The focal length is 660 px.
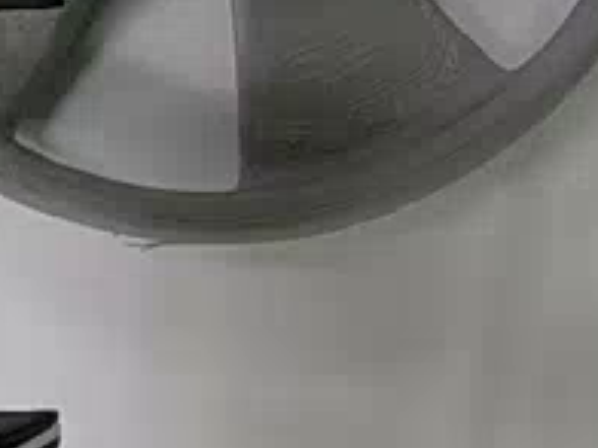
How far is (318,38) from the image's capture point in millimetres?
214

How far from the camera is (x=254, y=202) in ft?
0.64

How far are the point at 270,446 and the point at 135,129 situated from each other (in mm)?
122

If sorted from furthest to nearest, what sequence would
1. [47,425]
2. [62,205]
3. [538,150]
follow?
1. [538,150]
2. [62,205]
3. [47,425]

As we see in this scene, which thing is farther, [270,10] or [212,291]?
[212,291]

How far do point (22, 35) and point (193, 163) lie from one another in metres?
0.07

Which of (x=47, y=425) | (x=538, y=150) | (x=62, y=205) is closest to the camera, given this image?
(x=47, y=425)

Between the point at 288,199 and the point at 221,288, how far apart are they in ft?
0.20

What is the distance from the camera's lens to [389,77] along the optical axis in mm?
214

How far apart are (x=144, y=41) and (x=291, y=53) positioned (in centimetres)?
5.7

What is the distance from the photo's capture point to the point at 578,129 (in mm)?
227

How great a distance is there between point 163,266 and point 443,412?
0.371 feet

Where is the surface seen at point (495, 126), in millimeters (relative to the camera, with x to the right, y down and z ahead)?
(58, -29, 189)

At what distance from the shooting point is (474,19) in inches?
8.96

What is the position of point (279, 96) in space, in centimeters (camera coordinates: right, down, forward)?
(-0.6, -4.2, 21.8)

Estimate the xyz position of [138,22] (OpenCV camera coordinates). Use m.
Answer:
(-0.056, -0.071, 0.237)

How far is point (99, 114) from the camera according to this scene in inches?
9.42

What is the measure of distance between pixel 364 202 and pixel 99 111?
0.349ft

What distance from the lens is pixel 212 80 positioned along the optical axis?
23.5cm

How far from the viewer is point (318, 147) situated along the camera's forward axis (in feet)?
0.71

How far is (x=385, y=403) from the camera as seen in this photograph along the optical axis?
23.5 cm

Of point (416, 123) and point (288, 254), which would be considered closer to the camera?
point (416, 123)
